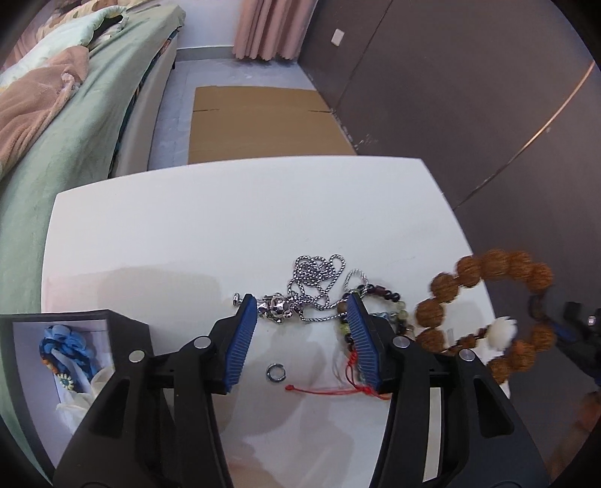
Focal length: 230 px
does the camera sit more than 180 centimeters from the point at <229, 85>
no
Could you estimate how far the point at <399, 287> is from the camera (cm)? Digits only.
18.6
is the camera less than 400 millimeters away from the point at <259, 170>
yes
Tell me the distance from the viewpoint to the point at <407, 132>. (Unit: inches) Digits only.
26.6
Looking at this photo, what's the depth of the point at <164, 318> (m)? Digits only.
0.127
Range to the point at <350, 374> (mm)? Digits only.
144
